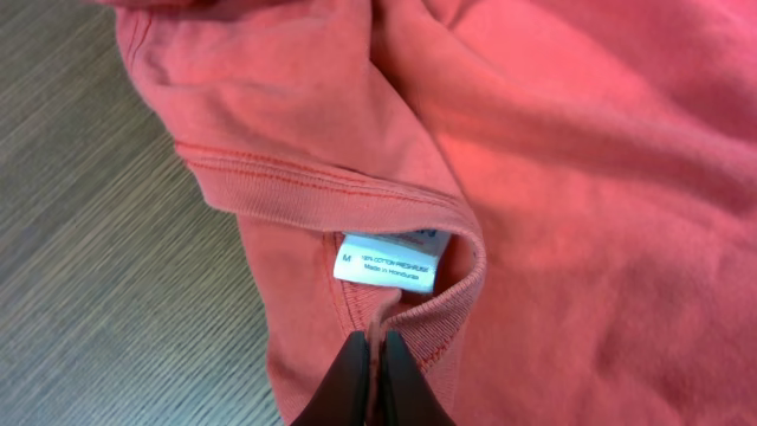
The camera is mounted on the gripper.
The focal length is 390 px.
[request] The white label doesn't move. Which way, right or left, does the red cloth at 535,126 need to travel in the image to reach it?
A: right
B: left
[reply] B
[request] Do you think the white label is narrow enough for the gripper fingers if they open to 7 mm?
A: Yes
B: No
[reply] B
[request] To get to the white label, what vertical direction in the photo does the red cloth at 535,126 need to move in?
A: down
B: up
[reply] A
